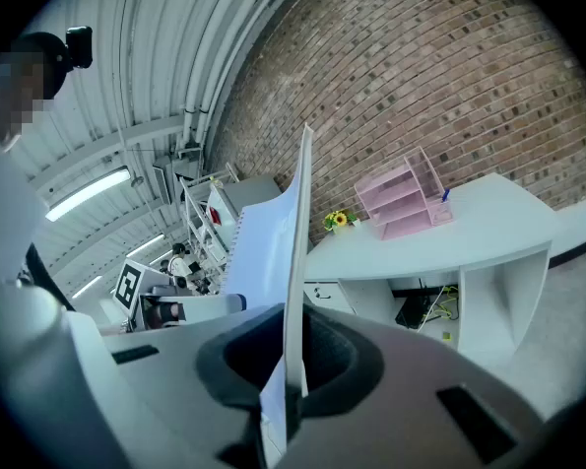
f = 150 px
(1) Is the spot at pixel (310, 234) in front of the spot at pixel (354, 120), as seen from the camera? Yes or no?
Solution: no
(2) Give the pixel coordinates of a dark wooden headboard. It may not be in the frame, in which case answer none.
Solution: none
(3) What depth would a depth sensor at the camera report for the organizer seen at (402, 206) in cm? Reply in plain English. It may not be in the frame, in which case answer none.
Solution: 57.8 cm from the camera.
